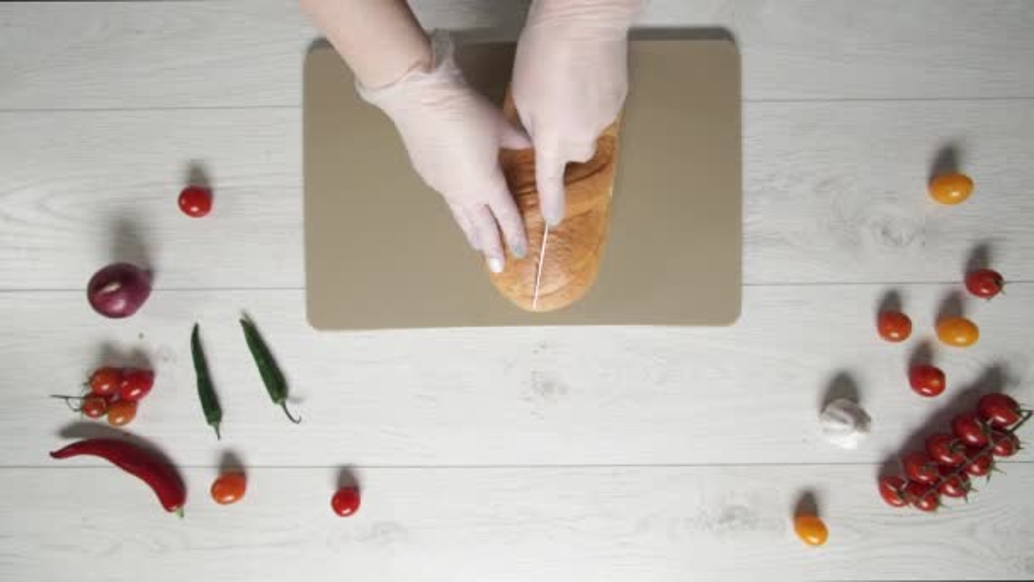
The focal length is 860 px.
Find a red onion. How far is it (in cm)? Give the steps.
Pixel: (118, 290)
Endpoints: (87, 298), (150, 278)
Apparent size = √((150 - 87)² + (298 - 278)²) = 66 px
Physical size ≈ 5.9 cm
Distance = focal length · physical size / apparent size = 860 · 5.9 / 66 = 76.9 cm
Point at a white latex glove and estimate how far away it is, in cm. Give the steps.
Pixel: (458, 148)
Endpoints: (417, 70), (517, 256)
Apparent size = √((517 - 417)² + (256 - 70)²) = 211 px
Physical size ≈ 17.4 cm
Distance = focal length · physical size / apparent size = 860 · 17.4 / 211 = 70.9 cm
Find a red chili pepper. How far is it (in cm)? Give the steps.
Pixel: (135, 467)
Endpoints: (72, 443), (186, 492)
Apparent size = √((186 - 72)² + (492 - 443)²) = 124 px
Physical size ≈ 11.5 cm
Distance = focal length · physical size / apparent size = 860 · 11.5 / 124 = 79.8 cm
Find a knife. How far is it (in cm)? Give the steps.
Pixel: (539, 268)
Endpoints: (533, 310), (546, 225)
Apparent size = √((546 - 533)² + (310 - 225)²) = 86 px
Physical size ≈ 7.6 cm
Distance = focal length · physical size / apparent size = 860 · 7.6 / 86 = 76.0 cm
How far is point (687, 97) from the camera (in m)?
0.795
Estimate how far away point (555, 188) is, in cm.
72.1
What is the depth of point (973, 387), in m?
0.805
